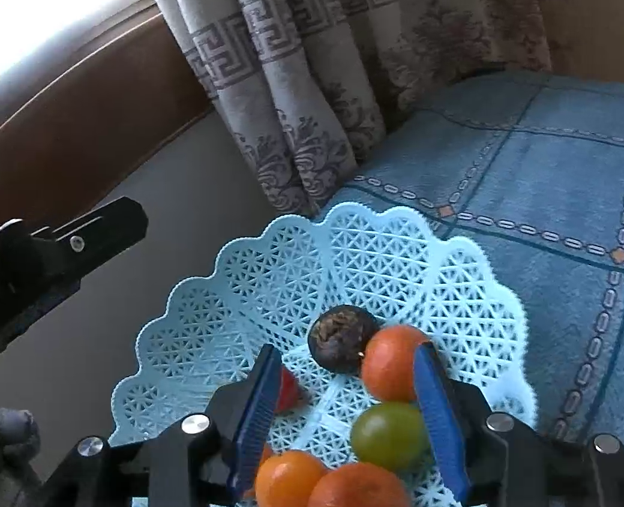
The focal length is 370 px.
farther object (the spot at pixel [578, 143] | the spot at pixel [352, 381])	the spot at pixel [578, 143]
shallower of the spot at pixel [503, 195] and the spot at pixel [494, 304]	the spot at pixel [494, 304]
the spot at pixel [161, 46] z-depth	28.5 cm
sensor-to-spot at pixel [605, 192] distance	19.6 cm
the spot at pixel [246, 285] depth from viewpoint	24.2 cm
